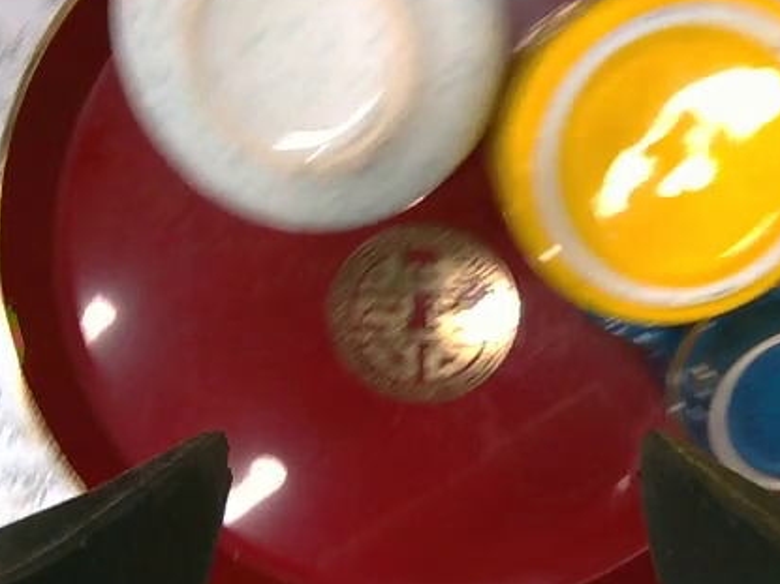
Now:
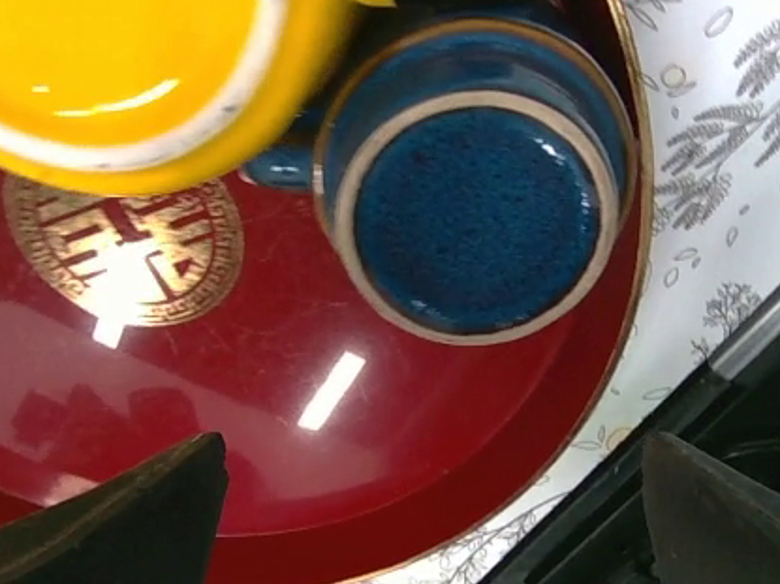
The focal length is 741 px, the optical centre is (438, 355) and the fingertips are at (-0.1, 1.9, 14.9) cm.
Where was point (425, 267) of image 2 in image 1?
[759, 421]
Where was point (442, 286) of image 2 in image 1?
[761, 436]
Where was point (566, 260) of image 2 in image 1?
out of view
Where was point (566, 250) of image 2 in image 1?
out of view
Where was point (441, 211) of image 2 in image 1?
out of view
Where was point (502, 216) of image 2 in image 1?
out of view
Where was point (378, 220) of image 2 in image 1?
[749, 384]
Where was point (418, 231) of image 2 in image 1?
[766, 398]
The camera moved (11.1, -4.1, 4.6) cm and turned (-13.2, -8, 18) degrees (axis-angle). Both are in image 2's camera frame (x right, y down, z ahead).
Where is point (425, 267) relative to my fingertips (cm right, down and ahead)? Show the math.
Match in image 1: (759, 421)
Lens distortion: small
Corrected for the turn = (759, 421) rotated by (13.2, 8, -18) degrees = (876, 120)
Shift in x = 876 − 425 = 451 px
Pixels from centre = 876 − 438 = 438 px
Depth = (focal length × move right − pixels from centre × move ahead) ÷ shift = (741 × 11.1 − 438 × 4.6) ÷ 451 = (8225.1 − 2014.8) ÷ 451 = 6210.3 ÷ 451 = 13.8 cm
Right of the camera = (x − centre x) × depth ÷ focal length = (425 − 438) × 13.8 ÷ 741 = -0.2 cm
Down from the camera = (y − centre y) × depth ÷ focal length = (267 − 355) × 13.8 ÷ 741 = -1.6 cm
Offset = (right, down, depth) − fingertips = (-0.2, -1.6, 13.8) − (-0.1, 1.9, 14.9) = (-0.1, -3.5, -1.1) cm
Is that point where the fingertips would close? no
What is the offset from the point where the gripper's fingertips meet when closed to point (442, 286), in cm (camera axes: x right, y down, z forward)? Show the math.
Match in image 1: (761, 436)
Lens distortion: small
Corrected for the turn = (761, 436) rotated by (13.2, 8, -18) degrees = (881, 135)
Shift in x = 881 − 442 = 439 px
Pixels from centre = 881 − 438 = 443 px
Depth = (focal length × move right − pixels from centre × move ahead) ÷ shift = (741 × 11.1 − 443 × 4.6) ÷ 439 = (8225.1 − 2037.8) ÷ 439 = 6187.3 ÷ 439 = 14.1 cm
Right of the camera = (x − centre x) × depth ÷ focal length = (442 − 438) × 14.1 ÷ 741 = 0.1 cm
Down from the camera = (y − centre y) × depth ÷ focal length = (286 − 355) × 14.1 ÷ 741 = -1.3 cm
Offset = (right, down, depth) − fingertips = (0.1, -1.3, 14.1) − (-0.1, 1.9, 14.9) = (0.2, -3.2, -0.8) cm
Is that point where the fingertips would close? no
